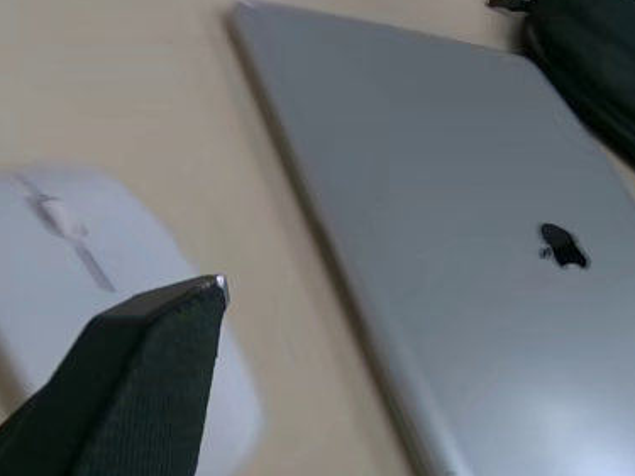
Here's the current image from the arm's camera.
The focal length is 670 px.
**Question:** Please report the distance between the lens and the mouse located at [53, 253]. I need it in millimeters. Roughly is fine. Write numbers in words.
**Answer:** One hundred ninety-five millimetres

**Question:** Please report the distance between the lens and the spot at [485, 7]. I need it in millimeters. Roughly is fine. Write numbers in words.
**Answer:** Four hundred ninety-two millimetres

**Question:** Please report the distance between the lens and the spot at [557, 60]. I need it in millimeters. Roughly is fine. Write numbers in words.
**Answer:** Four hundred sixty-two millimetres

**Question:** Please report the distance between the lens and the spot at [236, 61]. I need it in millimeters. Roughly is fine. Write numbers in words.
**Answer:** Three hundred twelve millimetres

